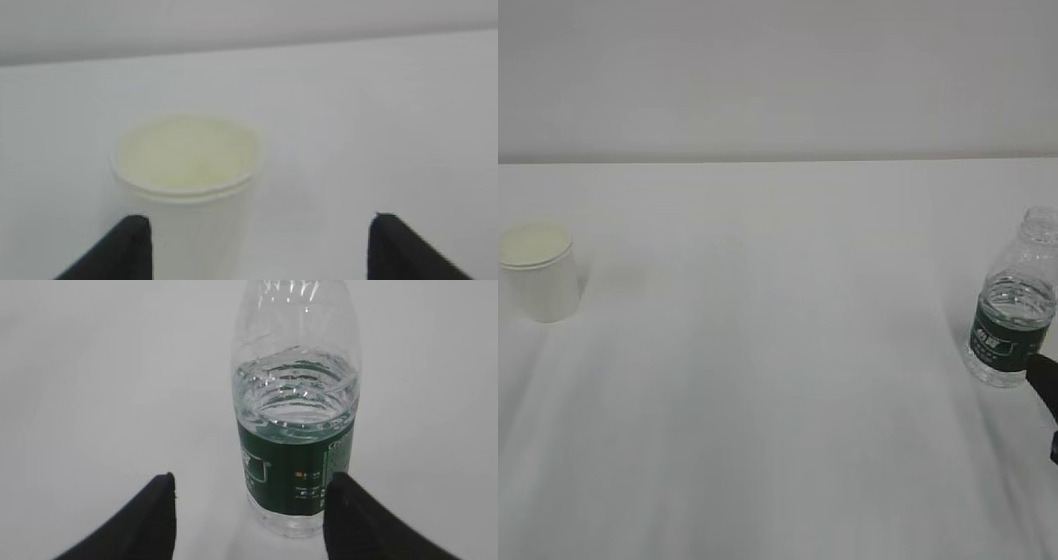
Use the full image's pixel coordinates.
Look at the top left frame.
the paper cup at pixel (186, 203) camera depth = 233mm.
L/R of the paper cup at pixel (186, 203) w.r.t. gripper = Left.
